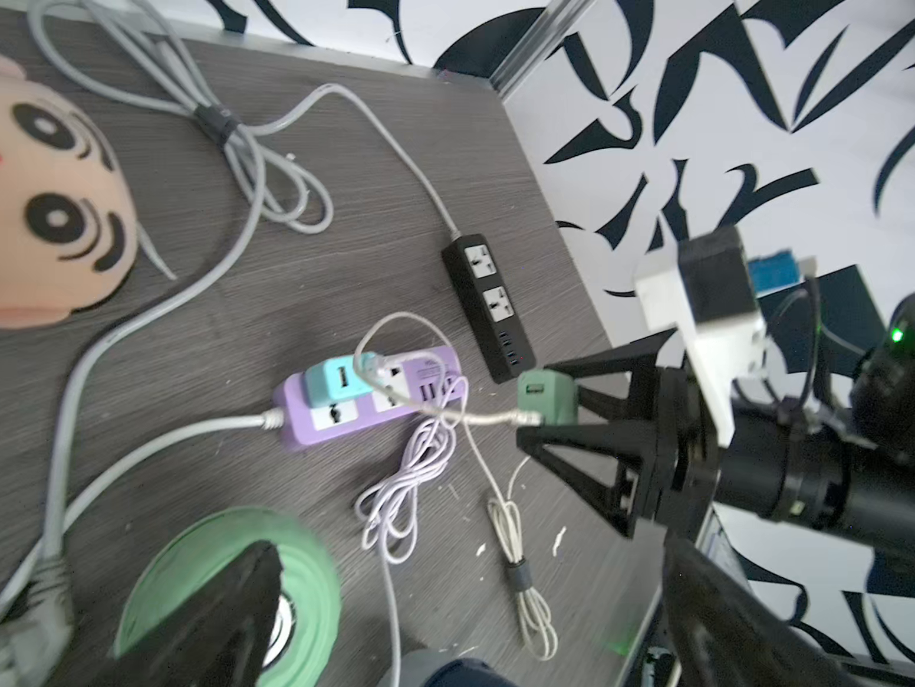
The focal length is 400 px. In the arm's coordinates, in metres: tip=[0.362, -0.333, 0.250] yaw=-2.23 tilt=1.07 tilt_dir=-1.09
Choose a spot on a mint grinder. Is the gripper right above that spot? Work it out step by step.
Mint grinder: at (315, 593)
Where the gripper would land: (302, 556)
Error right in the image ≈ 0.008 m
Error up in the image ≈ -0.014 m
Image right, in the arm's axes = (cos(yaw), sin(yaw)) = (cos(-2.23), sin(-2.23)) = (-0.612, -0.790)
Image up, in the arm's axes = (-sin(yaw), cos(yaw)) = (0.790, -0.612)
Move = error right × image right + error up × image up = 0.008 × (-0.612, -0.790) + (-0.014) × (0.790, -0.612) = (-0.016, 0.002) m
Goal = tip + move = (0.362, -0.333) + (-0.016, 0.002) = (0.346, -0.331) m
Distance to move = √((-0.016)² + 0.002²) = 0.016 m
Lined up (within 0.02 m)? 0.016 < 0.02, so yes
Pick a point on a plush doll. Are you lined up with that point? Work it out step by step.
Plush doll: at (2, 184)
Where the gripper would land: (302, 556)
Error right in the image ≈ -0.147 m
Error up in the image ≈ 0.136 m
Image right, in the arm's axes = (cos(yaw), sin(yaw)) = (cos(-2.23), sin(-2.23)) = (-0.612, -0.790)
Image up, in the arm's axes = (-sin(yaw), cos(yaw)) = (0.790, -0.612)
Move = error right × image right + error up × image up = -0.147 × (-0.612, -0.790) + 0.136 × (0.790, -0.612) = (0.197, 0.033) m
Goal = tip + move = (0.362, -0.333) + (0.197, 0.033) = (0.559, -0.300) m
Distance to move = √(0.197² + 0.033²) = 0.200 m
Lined up (within 0.02 m)? 0.200 ≥ 0.02, so no
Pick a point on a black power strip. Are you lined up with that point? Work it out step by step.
Black power strip: at (491, 307)
Where the gripper would land: (302, 556)
Error right in the image ≈ 0.192 m
Error up in the image ≈ 0.227 m
Image right, in the arm's axes = (cos(yaw), sin(yaw)) = (cos(-2.23), sin(-2.23)) = (-0.612, -0.790)
Image up, in the arm's axes = (-sin(yaw), cos(yaw)) = (0.790, -0.612)
Move = error right × image right + error up × image up = 0.192 × (-0.612, -0.790) + 0.227 × (0.790, -0.612) = (0.062, -0.291) m
Goal = tip + move = (0.362, -0.333) + (0.062, -0.291) = (0.424, -0.624) m
Distance to move = √(0.062² + (-0.291)²) = 0.298 m
Lined up (within 0.02 m)? 0.298 ≥ 0.02, so no
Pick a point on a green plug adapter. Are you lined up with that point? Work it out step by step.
Green plug adapter: at (547, 395)
Where the gripper would land: (302, 556)
Error right in the image ≈ 0.111 m
Error up in the image ≈ 0.080 m
Image right, in the arm's axes = (cos(yaw), sin(yaw)) = (cos(-2.23), sin(-2.23)) = (-0.612, -0.790)
Image up, in the arm's axes = (-sin(yaw), cos(yaw)) = (0.790, -0.612)
Move = error right × image right + error up × image up = 0.111 × (-0.612, -0.790) + 0.080 × (0.790, -0.612) = (-0.005, -0.137) m
Goal = tip + move = (0.362, -0.333) + (-0.005, -0.137) = (0.357, -0.470) m
Distance to move = √((-0.005)² + (-0.137)²) = 0.137 m
Lined up (within 0.02 m)? 0.137 ≥ 0.02, so no
